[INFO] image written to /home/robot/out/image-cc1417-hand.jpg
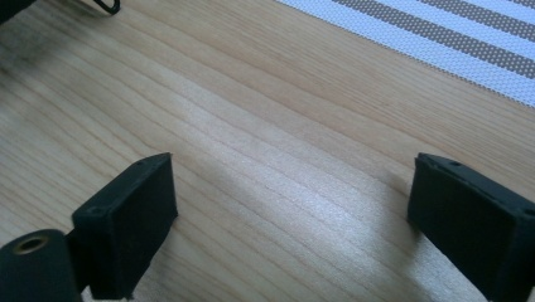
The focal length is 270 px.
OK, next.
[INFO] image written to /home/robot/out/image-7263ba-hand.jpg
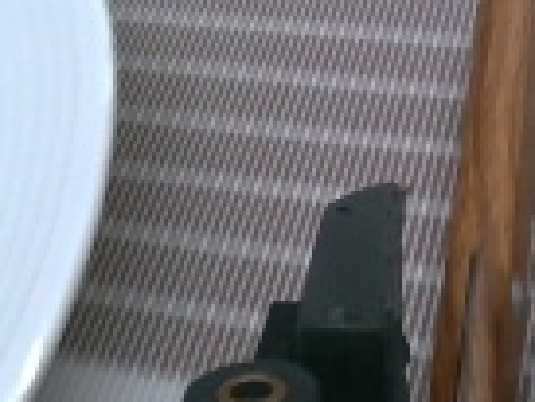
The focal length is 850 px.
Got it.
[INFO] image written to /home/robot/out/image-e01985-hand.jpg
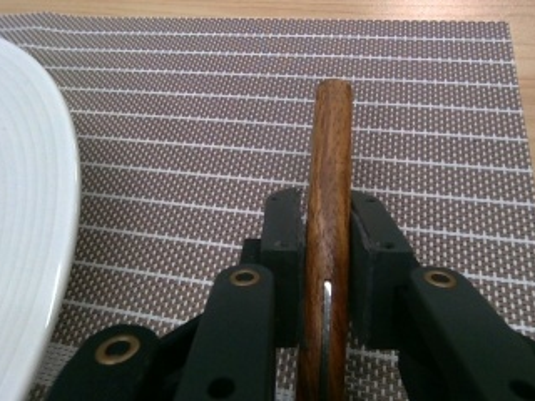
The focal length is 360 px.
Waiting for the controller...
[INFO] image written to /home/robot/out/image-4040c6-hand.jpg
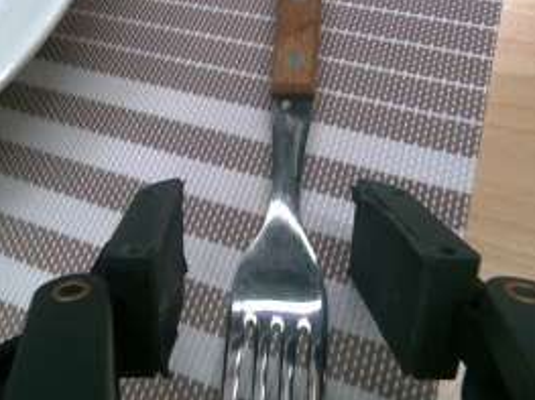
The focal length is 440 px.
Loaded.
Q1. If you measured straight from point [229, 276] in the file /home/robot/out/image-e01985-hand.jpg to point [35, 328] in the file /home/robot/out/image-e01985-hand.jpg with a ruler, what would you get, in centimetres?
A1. 4.4

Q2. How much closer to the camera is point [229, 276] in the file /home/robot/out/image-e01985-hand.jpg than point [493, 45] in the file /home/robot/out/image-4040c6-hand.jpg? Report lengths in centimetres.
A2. 7.2

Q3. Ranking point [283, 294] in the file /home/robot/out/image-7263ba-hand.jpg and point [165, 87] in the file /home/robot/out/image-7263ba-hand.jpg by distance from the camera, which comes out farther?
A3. point [165, 87] in the file /home/robot/out/image-7263ba-hand.jpg

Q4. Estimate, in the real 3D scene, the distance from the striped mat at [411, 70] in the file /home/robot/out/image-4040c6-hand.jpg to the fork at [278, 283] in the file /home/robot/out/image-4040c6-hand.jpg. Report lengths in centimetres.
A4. 8.5

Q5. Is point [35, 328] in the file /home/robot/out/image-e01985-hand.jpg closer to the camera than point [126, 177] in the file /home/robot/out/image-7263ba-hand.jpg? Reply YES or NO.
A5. YES.

